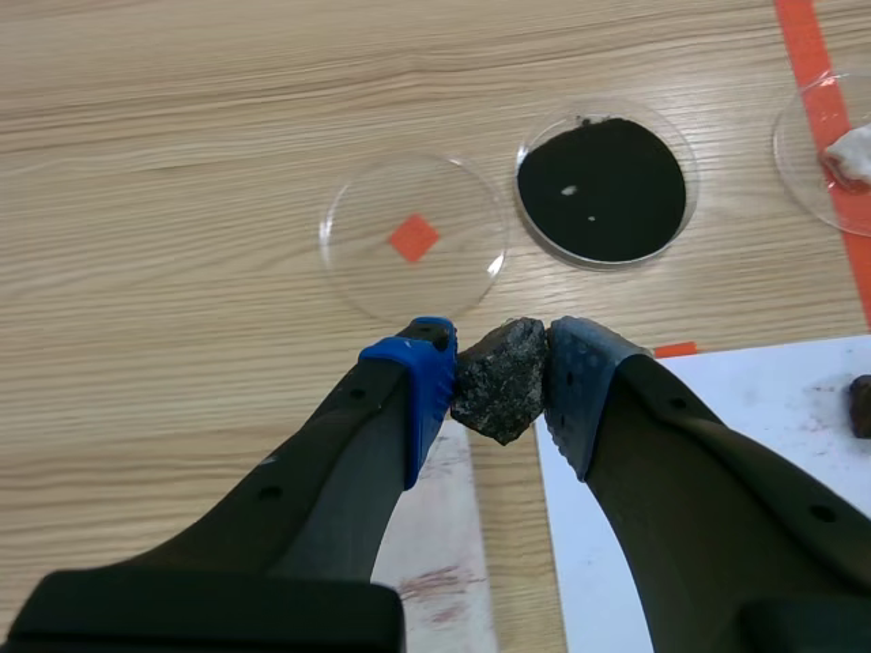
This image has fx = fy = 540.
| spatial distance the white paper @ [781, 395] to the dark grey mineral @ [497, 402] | 17.9 cm |
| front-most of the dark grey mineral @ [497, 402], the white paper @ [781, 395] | The dark grey mineral |
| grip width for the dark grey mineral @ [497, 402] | 2.1 cm |
